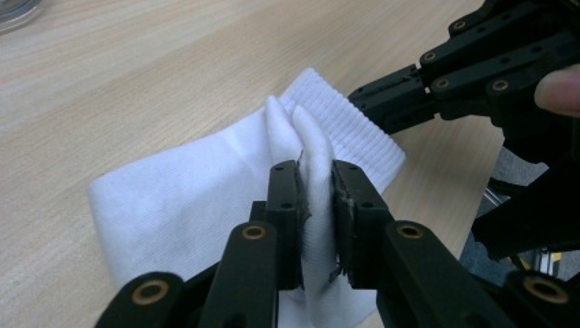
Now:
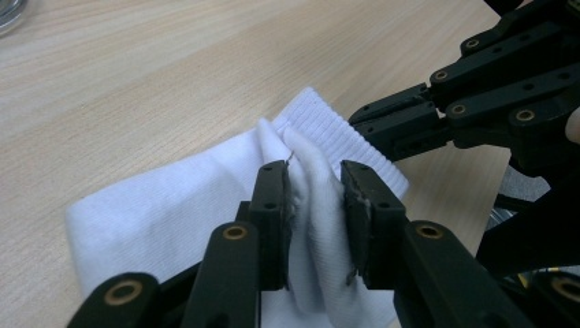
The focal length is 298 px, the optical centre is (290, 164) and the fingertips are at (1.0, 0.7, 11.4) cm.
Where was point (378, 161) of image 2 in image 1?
[376, 136]
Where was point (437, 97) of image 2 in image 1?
[426, 76]
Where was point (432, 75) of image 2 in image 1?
[422, 56]
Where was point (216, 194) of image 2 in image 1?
[226, 176]
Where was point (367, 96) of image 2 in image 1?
[366, 76]
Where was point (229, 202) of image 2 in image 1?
[238, 185]
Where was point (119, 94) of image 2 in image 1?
[133, 78]
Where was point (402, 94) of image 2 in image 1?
[394, 76]
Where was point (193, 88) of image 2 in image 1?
[200, 71]
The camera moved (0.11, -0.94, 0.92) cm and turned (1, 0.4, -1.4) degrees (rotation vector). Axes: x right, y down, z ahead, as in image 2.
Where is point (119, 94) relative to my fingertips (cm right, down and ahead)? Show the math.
In image 1: (133, 78)
Lens distortion: small
Corrected for the turn = (133, 78) rotated by (-1, -0.4, 1.4) degrees = (133, 79)
Disparity in y = 79 - 94 = -15 px
Pixels from centre = 79 - 164 = -85 px
Depth = (focal length * move down - pixels from centre * move ahead) / disparity = (298 * (-0.94) - (-85) * 0.92) / (-15) = (-280.12 - (-78.2)) / (-15) = -201.92 / (-15) = 13.5 cm
Right of the camera = (x - centre x) * depth / focal length = (119 - 290) * 13.5 / 298 = -7.7 cm
Down from the camera = (y - centre y) * depth / focal length = (94 - 164) * 13.5 / 298 = -3.2 cm
Offset = (right, down, depth) - fingertips = (-7.7, -3.2, 13.5) - (1.0, 0.7, 11.4) = (-8.7, -3.9, 2.1) cm
Would the fingertips close on that exact spot? no
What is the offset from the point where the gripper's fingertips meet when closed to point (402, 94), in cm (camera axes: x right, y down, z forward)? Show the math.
In image 1: (394, 76)
Lens distortion: small, but the shift is too small to rely on once the turn is undone
Depth ~ 14.2 cm
Right of the camera = (x - centre x) * depth / focal length = (402 - 290) * 14.2 / 298 = 5.3 cm
Down from the camera = (y - centre y) * depth / focal length = (94 - 164) * 14.2 / 298 = -3.3 cm
Offset = (right, down, depth) - fingertips = (5.3, -3.3, 14.2) - (1.0, 0.7, 11.4) = (4.3, -4.0, 2.8) cm
Would the fingertips close on that exact spot? no
